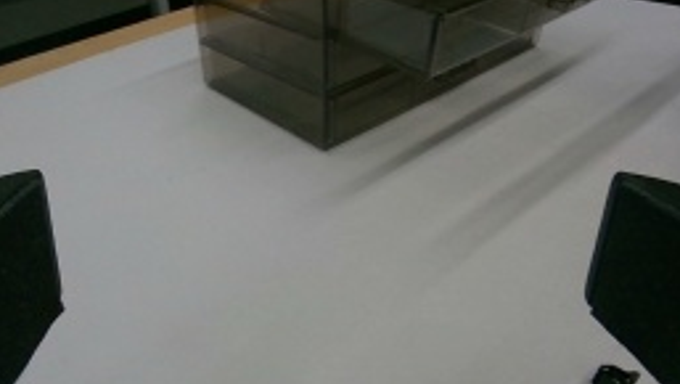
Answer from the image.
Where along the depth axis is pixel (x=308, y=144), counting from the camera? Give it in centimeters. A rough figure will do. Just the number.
36
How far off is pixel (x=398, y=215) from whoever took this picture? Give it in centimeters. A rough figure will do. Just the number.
30
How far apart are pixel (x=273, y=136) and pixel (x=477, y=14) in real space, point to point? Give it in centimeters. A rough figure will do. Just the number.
15
